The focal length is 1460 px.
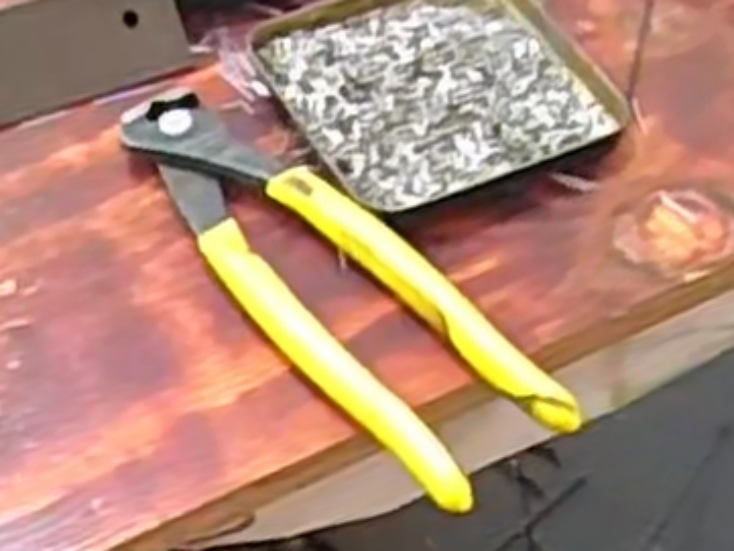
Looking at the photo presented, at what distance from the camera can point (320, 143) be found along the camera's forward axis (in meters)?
0.449

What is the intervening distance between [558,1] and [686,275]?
12.6 centimetres

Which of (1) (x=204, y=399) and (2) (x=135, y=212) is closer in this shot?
(1) (x=204, y=399)

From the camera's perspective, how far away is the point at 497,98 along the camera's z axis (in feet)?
1.542

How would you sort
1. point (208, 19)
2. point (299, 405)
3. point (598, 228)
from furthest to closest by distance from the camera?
1. point (208, 19)
2. point (598, 228)
3. point (299, 405)

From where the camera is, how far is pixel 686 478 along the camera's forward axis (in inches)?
47.61

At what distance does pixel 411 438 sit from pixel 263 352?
0.183 ft

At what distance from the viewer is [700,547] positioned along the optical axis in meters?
1.178

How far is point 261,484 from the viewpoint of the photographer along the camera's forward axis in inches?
15.22

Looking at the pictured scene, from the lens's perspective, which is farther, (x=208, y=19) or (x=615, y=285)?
(x=208, y=19)

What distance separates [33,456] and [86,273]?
63 mm

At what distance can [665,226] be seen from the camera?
0.439 meters

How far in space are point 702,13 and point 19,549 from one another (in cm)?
28.8

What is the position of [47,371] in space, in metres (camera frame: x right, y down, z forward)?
(-0.087, 0.026, 0.404)

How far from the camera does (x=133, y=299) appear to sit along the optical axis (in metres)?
0.421

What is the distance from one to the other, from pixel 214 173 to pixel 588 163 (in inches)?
4.58

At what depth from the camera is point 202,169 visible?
44.5 cm

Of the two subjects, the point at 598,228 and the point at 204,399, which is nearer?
the point at 204,399

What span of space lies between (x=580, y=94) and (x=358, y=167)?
0.259 feet

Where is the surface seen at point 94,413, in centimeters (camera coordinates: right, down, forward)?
(-7.3, 3.7, 39.6)

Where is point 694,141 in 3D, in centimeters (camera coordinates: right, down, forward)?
(10.4, -4.3, 46.0)

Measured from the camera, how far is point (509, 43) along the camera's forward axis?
1.592 feet

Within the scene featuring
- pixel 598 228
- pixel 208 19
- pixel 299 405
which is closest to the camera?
pixel 299 405
